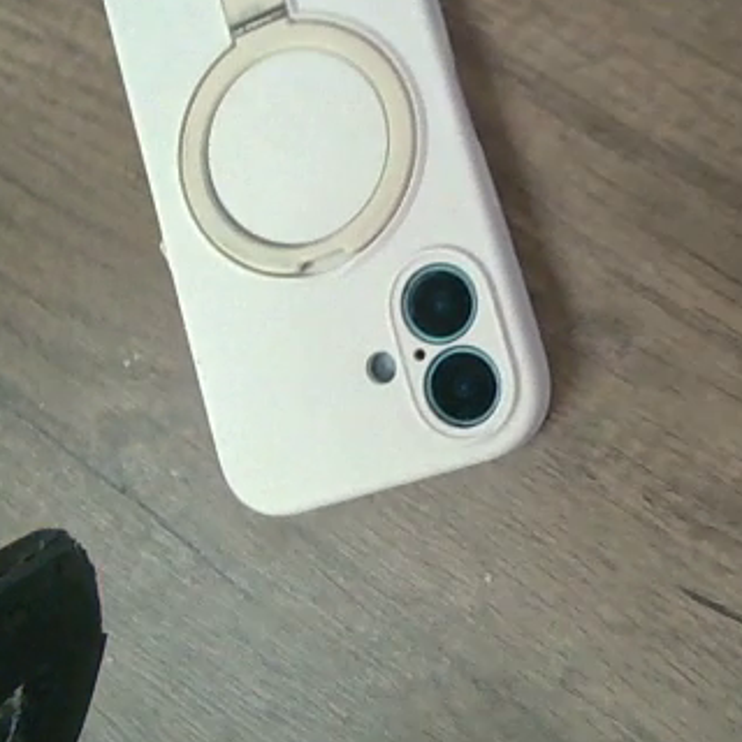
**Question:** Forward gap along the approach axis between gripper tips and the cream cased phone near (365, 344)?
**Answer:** about 9.3 centimeters

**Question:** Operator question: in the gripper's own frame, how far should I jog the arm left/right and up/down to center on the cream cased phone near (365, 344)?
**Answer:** left 3.3 centimeters / down 2.5 centimeters

